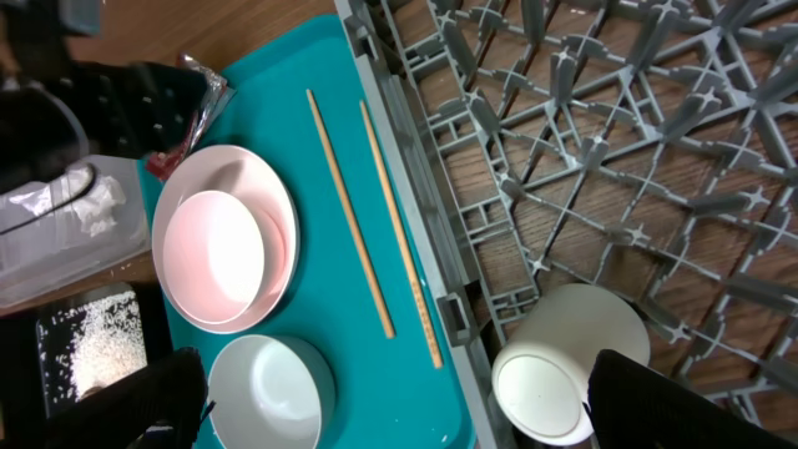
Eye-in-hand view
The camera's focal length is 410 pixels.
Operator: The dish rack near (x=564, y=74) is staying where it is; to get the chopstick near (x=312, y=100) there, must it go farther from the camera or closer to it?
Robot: closer
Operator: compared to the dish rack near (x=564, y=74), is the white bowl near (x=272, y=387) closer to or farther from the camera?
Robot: farther
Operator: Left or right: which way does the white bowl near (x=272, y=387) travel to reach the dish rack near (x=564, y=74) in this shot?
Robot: right
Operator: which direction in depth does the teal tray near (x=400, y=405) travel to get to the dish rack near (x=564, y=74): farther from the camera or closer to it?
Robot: closer
